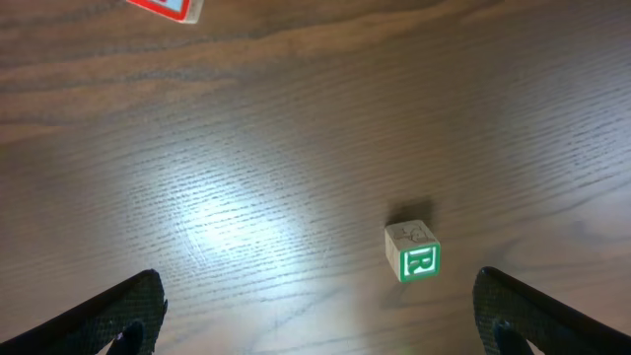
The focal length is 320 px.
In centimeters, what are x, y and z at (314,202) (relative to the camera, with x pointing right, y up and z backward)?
(0.1, -1.9, -23.0)

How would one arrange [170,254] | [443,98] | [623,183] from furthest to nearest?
[623,183] > [170,254] > [443,98]

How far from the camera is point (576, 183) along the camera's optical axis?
255 millimetres

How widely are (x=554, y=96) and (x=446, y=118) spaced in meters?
0.079

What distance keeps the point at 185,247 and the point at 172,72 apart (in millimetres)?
122

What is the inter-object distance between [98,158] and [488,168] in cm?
26.7

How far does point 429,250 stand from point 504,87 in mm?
121

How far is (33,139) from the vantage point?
18.7 centimetres

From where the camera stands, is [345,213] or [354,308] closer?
[345,213]

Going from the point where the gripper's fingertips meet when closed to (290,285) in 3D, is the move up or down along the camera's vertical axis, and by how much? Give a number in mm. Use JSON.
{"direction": "down", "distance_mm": 54}

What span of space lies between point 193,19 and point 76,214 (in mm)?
149

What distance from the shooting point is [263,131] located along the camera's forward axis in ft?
0.668

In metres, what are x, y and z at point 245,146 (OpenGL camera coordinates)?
(-0.043, 0.019, -0.206)

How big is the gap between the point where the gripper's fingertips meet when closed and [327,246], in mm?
155

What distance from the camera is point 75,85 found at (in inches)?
7.00

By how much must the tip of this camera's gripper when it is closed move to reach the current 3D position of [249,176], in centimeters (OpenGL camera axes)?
(-4.2, 3.5, -12.0)

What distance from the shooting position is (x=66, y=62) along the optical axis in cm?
17.2

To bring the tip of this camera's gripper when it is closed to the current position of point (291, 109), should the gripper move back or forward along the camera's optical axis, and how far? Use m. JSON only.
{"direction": "forward", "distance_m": 0.105}

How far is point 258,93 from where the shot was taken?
0.193m

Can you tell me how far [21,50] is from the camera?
0.550 feet

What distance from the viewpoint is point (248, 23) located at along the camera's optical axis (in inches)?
6.95

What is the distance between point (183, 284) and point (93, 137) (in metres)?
0.124

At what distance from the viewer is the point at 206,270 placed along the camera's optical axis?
0.243 meters

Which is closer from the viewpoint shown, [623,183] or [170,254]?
[170,254]

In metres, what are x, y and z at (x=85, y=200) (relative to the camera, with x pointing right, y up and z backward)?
(-0.148, -0.016, -0.206)

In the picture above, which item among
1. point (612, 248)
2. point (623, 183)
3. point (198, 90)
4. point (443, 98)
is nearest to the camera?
point (198, 90)
